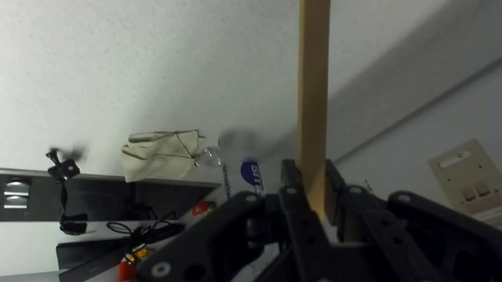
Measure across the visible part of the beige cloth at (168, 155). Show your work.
Physical size ~ 15.1 cm
Edge pixels: (122, 158), (195, 154)
Apparent size = sqrt((195 - 122)**2 + (158 - 154)**2) = 73 px
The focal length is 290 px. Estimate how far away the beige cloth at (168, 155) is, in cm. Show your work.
Distance from the camera = focal length * physical size / apparent size = 290 * 15.1 / 73 = 60.0 cm
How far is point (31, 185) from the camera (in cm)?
61.8
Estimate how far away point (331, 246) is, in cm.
9.0
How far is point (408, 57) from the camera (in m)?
0.49
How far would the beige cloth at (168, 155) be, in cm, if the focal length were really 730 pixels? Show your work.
Distance from the camera = focal length * physical size / apparent size = 730 * 15.1 / 73 = 151.0 cm
